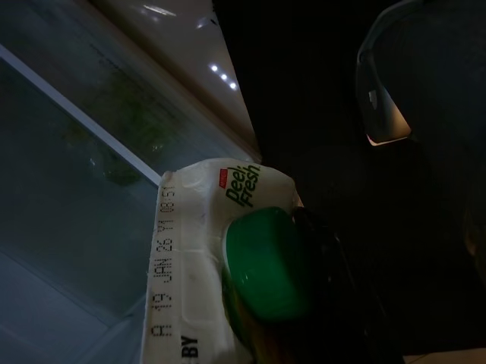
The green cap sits 6.6 cm from the camera.
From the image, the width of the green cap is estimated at 1.8 cm.
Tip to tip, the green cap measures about 2.5 cm.
